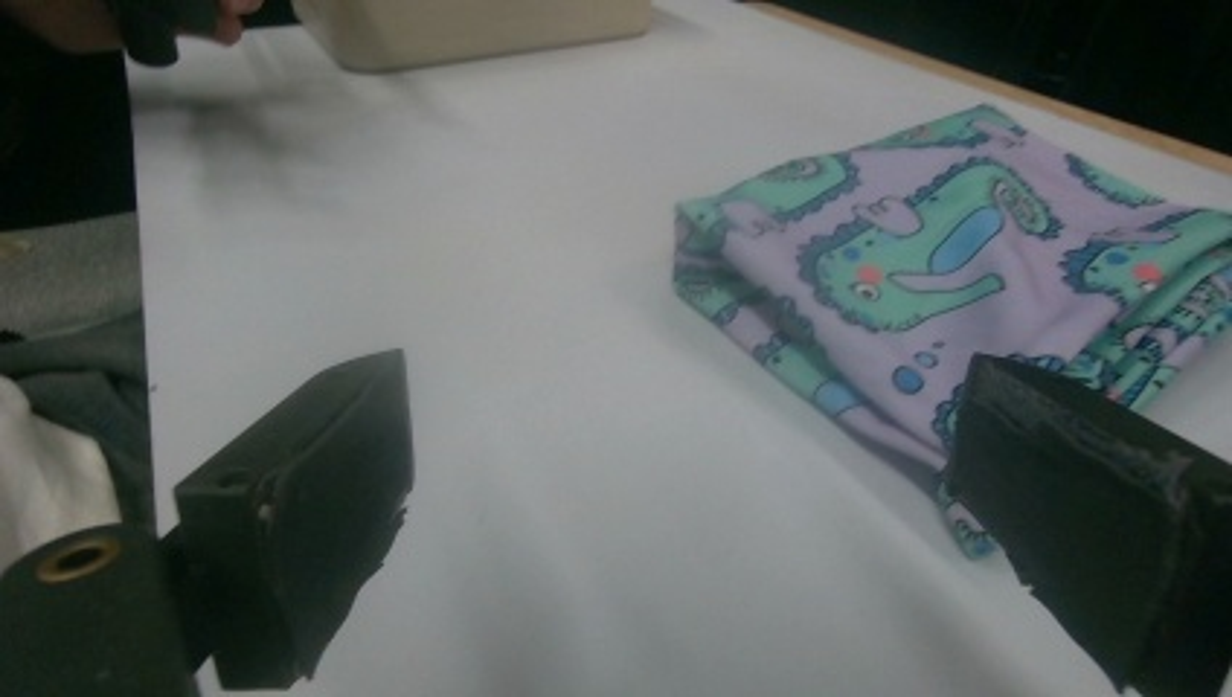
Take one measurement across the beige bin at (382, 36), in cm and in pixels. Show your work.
Actual size ≈ 22.8 cm
Edges: (315, 36), (629, 36)
Size in the image = 629 - 315 = 314 px
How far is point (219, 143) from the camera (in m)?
0.334
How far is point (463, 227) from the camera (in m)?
0.275
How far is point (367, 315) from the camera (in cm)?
22.7
